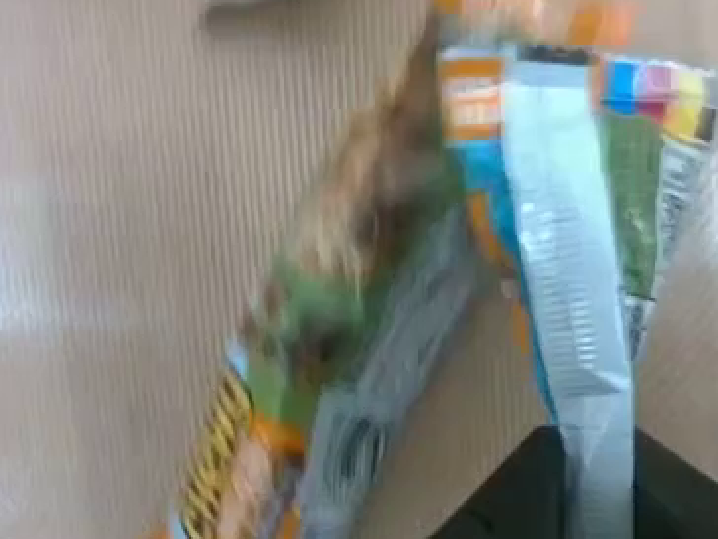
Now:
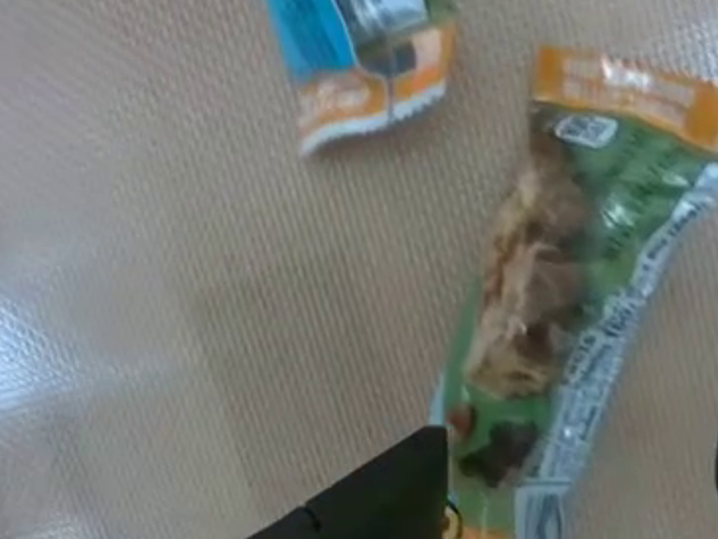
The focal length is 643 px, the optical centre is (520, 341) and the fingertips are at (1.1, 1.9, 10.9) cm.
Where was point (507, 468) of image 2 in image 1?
[313, 360]
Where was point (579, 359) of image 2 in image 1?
[420, 266]
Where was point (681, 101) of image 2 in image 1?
[570, 9]
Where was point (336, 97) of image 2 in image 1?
out of view
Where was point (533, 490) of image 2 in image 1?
[346, 406]
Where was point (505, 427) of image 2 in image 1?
[318, 316]
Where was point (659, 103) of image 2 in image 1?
[545, 12]
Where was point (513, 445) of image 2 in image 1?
[321, 333]
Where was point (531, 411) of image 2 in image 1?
[348, 303]
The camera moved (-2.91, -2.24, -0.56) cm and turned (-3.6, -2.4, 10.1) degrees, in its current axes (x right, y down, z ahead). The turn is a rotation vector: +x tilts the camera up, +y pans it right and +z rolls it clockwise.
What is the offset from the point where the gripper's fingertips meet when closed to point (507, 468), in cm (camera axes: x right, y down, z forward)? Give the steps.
Match in image 1: (313, 360)
Lens distortion: small
With the camera's turn undone = (313, 360) rotated by (3.6, 2.4, -10.1) degrees = (345, 353)
Shift in x = 345 - 507 = -162 px
Pixels from centre = 345 - 520 = -175 px
Depth = (focal length * move right - pixels from centre * move ahead) / shift = (643 * (-2.91) - (-175) * (-0.56)) / (-162) = (-1871.13 - 98) / (-162) = -1969.13 / (-162) = 12.2 cm
Right of the camera = (x - centre x) * depth / focal length = (507 - 520) * 12.2 / 643 = -0.2 cm
Down from the camera = (y - centre y) * depth / focal length = (468 - 341) * 12.2 / 643 = 2.4 cm
Offset = (right, down, depth) - fingertips = (-0.2, 2.4, 12.2) - (1.1, 1.9, 10.9) = (-1.3, 0.5, 1.3) cm
Would the fingertips close on that exact spot? maybe
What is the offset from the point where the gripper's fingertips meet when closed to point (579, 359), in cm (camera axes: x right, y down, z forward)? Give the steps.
Match in image 1: (420, 266)
Lens distortion: small
With the camera's turn undone = (420, 266) rotated by (3.6, 2.4, -10.1) degrees = (431, 242)
Shift in x = 431 - 579 = -148 px
Pixels from centre = 431 - 520 = -89 px
Depth = (focal length * move right - pixels from centre * move ahead) / shift = (643 * (-2.91) - (-89) * (-0.56)) / (-148) = (-1871.13 - 49.84) / (-148) = -1920.97 / (-148) = 13.0 cm
Right of the camera = (x - centre x) * depth / focal length = (579 - 520) * 13.0 / 643 = 1.2 cm
Down from the camera = (y - centre y) * depth / focal length = (359 - 341) * 13.0 / 643 = 0.4 cm
Offset = (right, down, depth) - fingertips = (1.2, 0.4, 13.0) - (1.1, 1.9, 10.9) = (0.1, -1.5, 2.1) cm
Would the fingertips close on that exact spot? no
